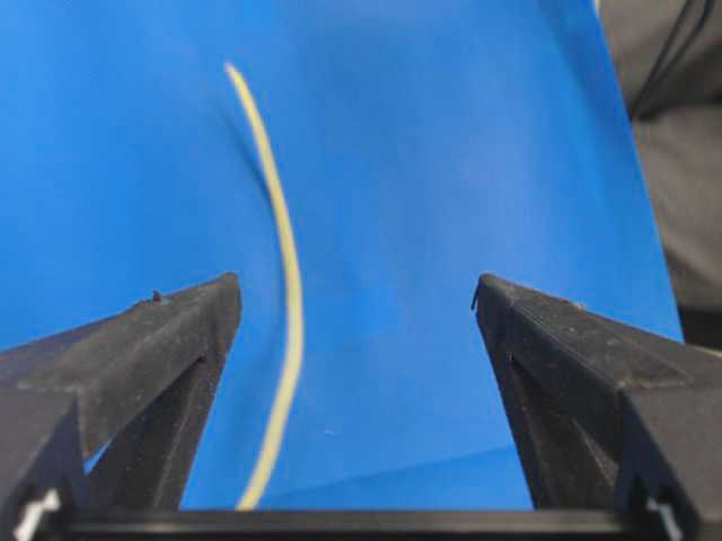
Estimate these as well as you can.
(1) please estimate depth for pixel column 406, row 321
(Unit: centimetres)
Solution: approx. 27.5 centimetres
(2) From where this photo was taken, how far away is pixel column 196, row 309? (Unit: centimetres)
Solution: approx. 12.5 centimetres
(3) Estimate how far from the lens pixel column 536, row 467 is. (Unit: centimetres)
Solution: approx. 12.2 centimetres
